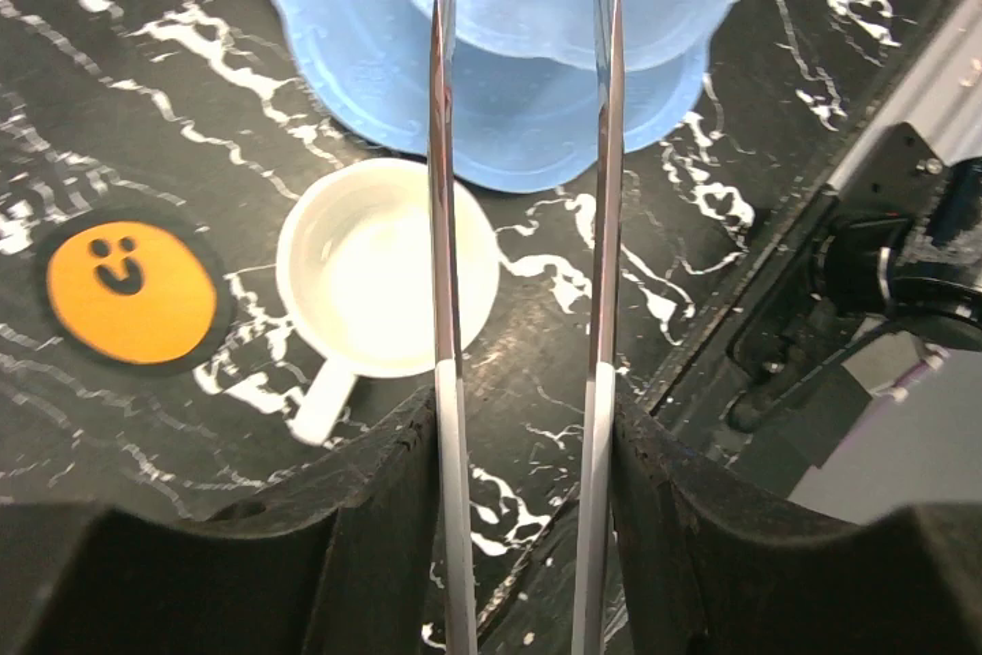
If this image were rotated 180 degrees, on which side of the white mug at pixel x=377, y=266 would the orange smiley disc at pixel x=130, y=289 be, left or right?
right
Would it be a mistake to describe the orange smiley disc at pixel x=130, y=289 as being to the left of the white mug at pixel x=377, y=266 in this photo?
no
